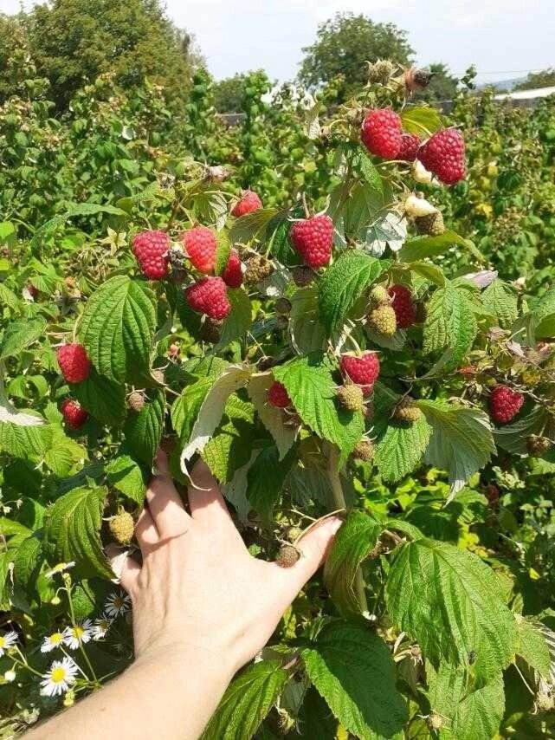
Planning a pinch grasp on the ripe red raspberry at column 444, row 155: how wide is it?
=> 2.1 cm.
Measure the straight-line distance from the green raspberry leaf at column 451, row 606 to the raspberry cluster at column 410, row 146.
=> 22.7 cm.
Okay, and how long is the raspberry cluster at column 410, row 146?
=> 5.4 cm.
